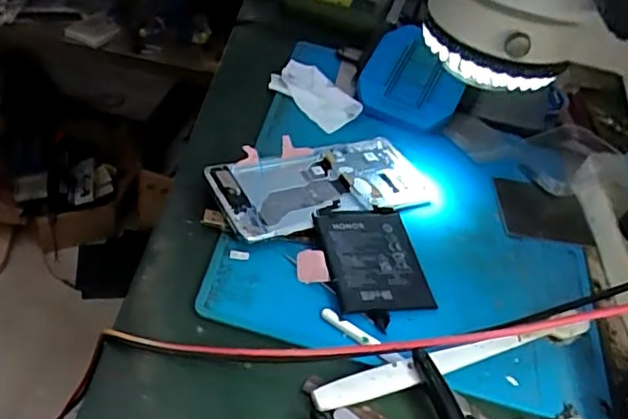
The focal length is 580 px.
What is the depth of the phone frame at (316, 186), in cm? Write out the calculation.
Edges: (215, 201), (406, 159)
Physical size: about 14.3 cm
Size in pixels = sqrt((406 - 215)^2 + (201 - 159)^2) = 196 px
Distance = focal length * physical size / size in pixels = 580 * 14.3 / 196 = 42.3 cm
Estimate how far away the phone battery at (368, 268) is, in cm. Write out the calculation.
Edges: (314, 217), (436, 307)
Physical size: about 9.8 cm
Size in pixels = sqrt((436 - 314)^2 + (307 - 217)^2) = 152 px
Distance = focal length * physical size / size in pixels = 580 * 9.8 / 152 = 37.4 cm
